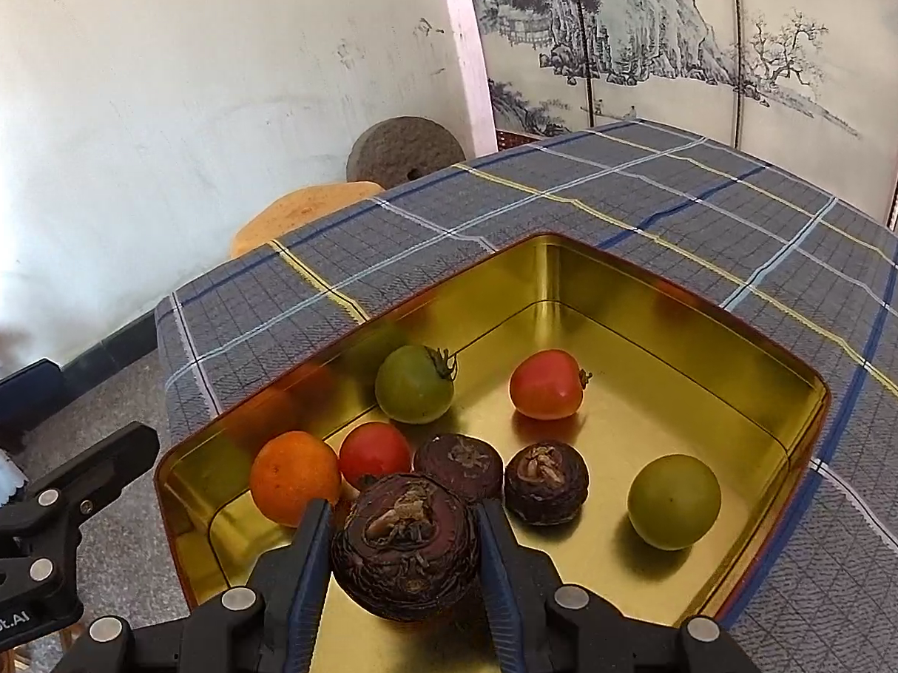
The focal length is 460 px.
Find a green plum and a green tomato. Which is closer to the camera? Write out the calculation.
Green plum: pixel (673, 501), depth ≈ 13.4 cm
Green tomato: pixel (414, 383), depth ≈ 19.9 cm
Comparison: 13.4 < 19.9
Closer: green plum
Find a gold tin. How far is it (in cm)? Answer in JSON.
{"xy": [769, 367], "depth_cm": 14.9}
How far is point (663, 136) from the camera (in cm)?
46.8
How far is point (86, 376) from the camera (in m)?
1.448
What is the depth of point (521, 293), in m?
0.247
